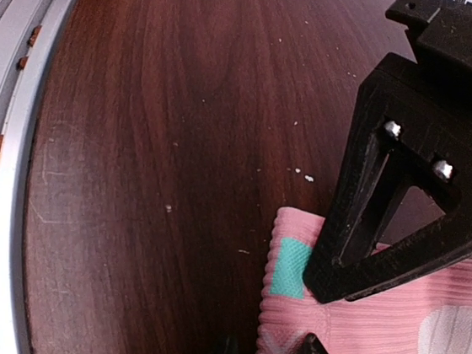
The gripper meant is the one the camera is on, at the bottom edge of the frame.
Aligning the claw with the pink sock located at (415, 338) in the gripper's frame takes 0.080 metres right and 0.034 metres down.
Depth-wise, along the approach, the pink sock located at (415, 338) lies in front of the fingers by 0.021 metres.
